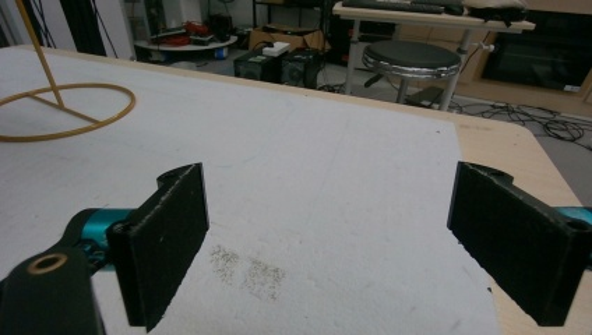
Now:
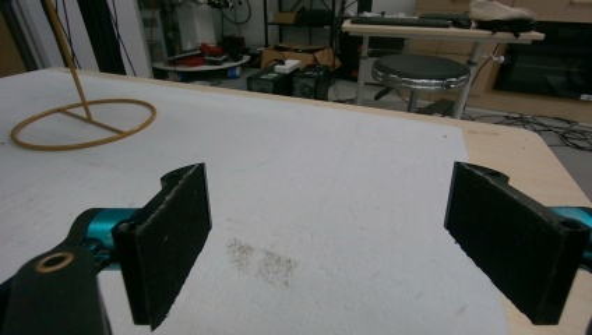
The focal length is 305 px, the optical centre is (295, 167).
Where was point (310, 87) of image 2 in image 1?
[299, 71]
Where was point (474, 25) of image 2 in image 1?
[466, 13]
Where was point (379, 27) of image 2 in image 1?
[370, 11]
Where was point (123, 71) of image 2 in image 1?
[102, 51]
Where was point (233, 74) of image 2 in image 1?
[220, 55]
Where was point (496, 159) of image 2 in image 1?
[488, 156]
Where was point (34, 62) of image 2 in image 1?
[5, 37]
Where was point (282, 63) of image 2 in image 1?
[271, 45]
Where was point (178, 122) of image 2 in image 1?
[159, 111]
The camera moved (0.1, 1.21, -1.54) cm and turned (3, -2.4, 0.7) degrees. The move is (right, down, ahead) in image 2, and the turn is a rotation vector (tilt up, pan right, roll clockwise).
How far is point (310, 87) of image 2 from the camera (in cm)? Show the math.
In image 1: (299, 71)
Lens distortion: small
Corrected for the turn = (299, 71) rotated by (-3, 2.4, -0.7) degrees = (311, 88)
Disparity in x = 311 - 310 = 1 px, too small to triangulate
Depth by eye: about 173.0 cm
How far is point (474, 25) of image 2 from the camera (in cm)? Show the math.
In image 1: (466, 13)
Lens distortion: small
Corrected for the turn = (466, 13) rotated by (-3, 2.4, -0.7) degrees = (477, 27)
Disparity in x = 477 - 474 = 3 px, too small to triangulate
Depth by eye: about 130.5 cm
